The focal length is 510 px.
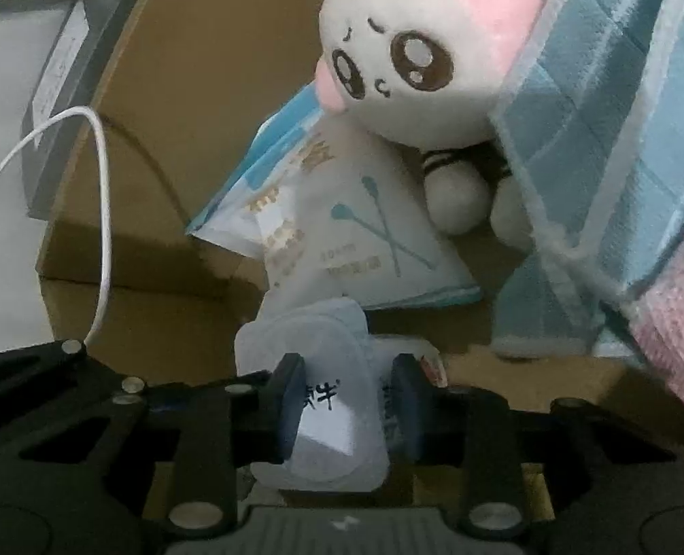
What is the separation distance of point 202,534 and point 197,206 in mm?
221

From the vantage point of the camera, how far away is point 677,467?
0.202 ft

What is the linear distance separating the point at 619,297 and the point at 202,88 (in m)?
0.197

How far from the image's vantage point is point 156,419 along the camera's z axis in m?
0.088

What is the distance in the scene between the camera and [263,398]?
0.344 feet

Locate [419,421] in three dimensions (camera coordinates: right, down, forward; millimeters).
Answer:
(15, 28, 96)

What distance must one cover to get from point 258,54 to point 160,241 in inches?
4.28

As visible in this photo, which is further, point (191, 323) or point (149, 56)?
point (191, 323)

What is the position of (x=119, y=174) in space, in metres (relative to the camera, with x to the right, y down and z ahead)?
(-0.106, -0.048, 0.222)

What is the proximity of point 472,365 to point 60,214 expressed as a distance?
7.75 inches

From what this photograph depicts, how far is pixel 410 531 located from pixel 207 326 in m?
0.244

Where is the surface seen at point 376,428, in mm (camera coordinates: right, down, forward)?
(9, 41, 135)

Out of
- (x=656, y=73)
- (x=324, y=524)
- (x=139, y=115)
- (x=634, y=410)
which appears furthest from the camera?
(x=139, y=115)

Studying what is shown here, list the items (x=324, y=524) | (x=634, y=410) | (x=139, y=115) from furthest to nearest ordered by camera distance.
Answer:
(x=139, y=115) → (x=634, y=410) → (x=324, y=524)

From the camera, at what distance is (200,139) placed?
0.237 meters

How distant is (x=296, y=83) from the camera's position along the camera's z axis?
24.8 cm

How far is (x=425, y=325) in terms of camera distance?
213 mm

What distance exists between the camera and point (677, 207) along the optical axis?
10.2 cm

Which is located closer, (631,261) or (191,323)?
(631,261)

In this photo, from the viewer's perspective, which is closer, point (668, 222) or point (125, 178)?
point (668, 222)

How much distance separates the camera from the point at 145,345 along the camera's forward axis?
251mm

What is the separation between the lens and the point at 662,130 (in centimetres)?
10.0

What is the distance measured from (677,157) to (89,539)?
13.6 cm
